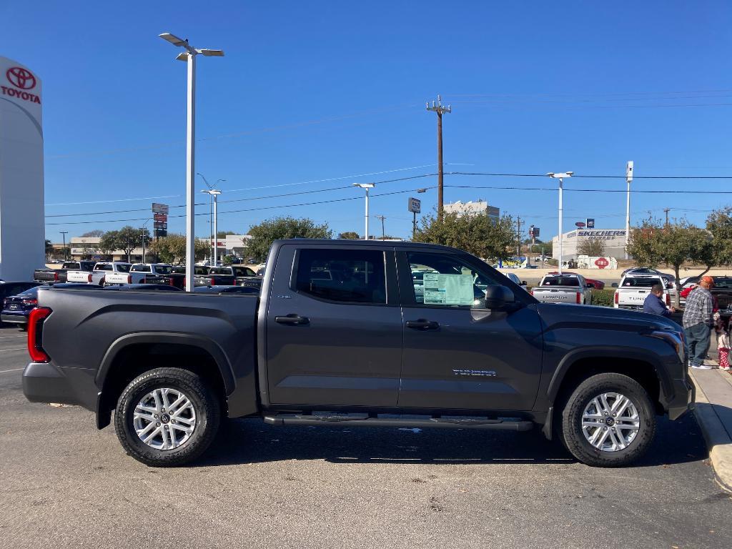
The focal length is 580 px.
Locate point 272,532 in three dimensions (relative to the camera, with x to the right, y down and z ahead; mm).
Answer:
(-641, 1770, 3998)

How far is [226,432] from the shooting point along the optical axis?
6.23 meters

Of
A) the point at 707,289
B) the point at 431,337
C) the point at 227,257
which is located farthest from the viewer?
the point at 227,257

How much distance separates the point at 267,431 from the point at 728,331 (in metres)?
9.36

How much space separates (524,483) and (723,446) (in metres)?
2.31

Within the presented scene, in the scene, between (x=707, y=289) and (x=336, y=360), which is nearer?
(x=336, y=360)

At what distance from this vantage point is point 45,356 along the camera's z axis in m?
5.17

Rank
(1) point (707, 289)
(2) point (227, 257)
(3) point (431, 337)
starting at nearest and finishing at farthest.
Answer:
1. (3) point (431, 337)
2. (1) point (707, 289)
3. (2) point (227, 257)

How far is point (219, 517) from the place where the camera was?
420 centimetres

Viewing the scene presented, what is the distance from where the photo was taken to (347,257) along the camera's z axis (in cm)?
533

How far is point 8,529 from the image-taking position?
3979 millimetres

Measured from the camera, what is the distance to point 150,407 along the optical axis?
516cm

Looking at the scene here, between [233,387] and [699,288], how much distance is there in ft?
29.4

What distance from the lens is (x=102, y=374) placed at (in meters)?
5.07

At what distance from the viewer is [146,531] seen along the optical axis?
397 centimetres

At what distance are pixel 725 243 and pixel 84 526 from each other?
33684 mm

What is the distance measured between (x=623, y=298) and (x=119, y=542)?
20.1 meters

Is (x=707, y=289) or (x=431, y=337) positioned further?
(x=707, y=289)

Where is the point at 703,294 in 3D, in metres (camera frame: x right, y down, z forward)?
(5.97, 0.35, 10.32)

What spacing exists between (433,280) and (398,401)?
3.69ft

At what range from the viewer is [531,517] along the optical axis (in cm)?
427

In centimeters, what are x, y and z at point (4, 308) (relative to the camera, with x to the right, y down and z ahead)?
(-1119, 105, 1803)

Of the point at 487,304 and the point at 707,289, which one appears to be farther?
the point at 707,289
